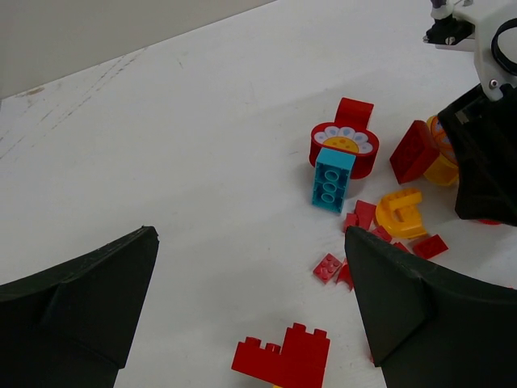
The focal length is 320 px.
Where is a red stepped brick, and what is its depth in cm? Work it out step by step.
Location: (327, 268)
Edges: (318, 278), (335, 259)
Size in the image = √((335 - 318)² + (278 - 259)²) = 25 px
Physical size ≈ 2.4 cm
Distance = focal length · physical size / size in the image = 320 · 2.4 / 25 = 30.7 cm
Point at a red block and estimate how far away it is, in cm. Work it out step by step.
Location: (417, 151)
Edges: (399, 143), (430, 166)
Size in the image = √((430 - 399)² + (166 - 143)²) = 39 px
Physical size ≈ 3.6 cm
Distance = focal length · physical size / size in the image = 320 · 3.6 / 39 = 29.5 cm
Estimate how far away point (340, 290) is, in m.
0.29
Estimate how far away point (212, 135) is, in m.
0.39
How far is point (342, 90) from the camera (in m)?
0.39
